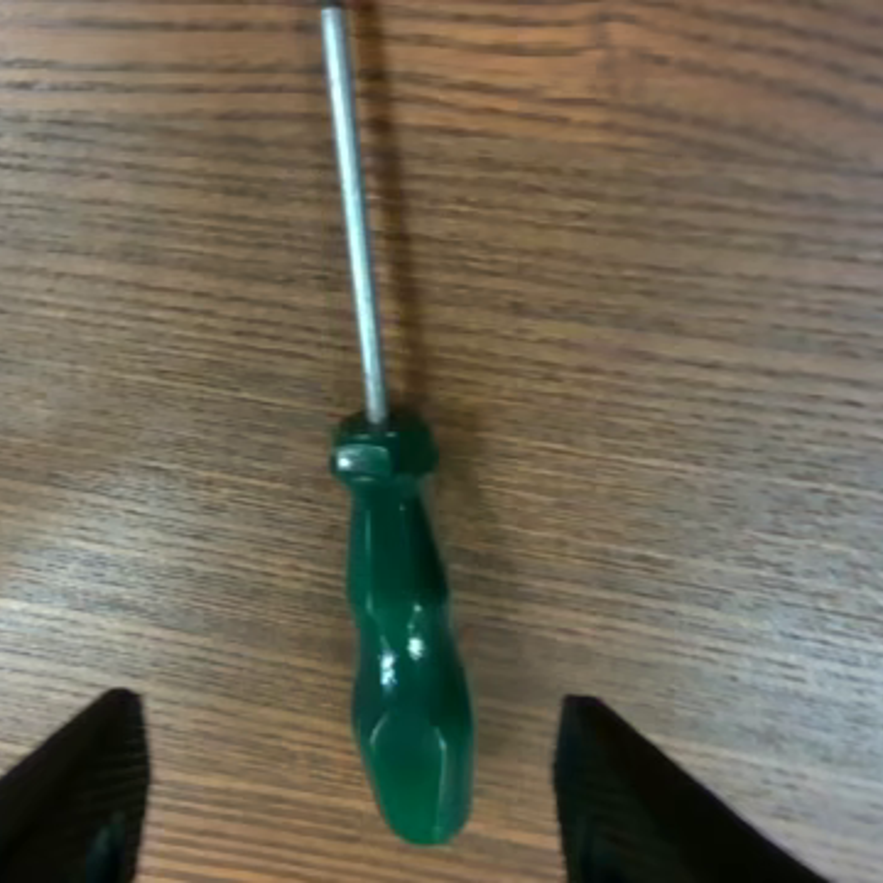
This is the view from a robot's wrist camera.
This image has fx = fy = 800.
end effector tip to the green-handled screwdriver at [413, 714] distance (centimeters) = 3
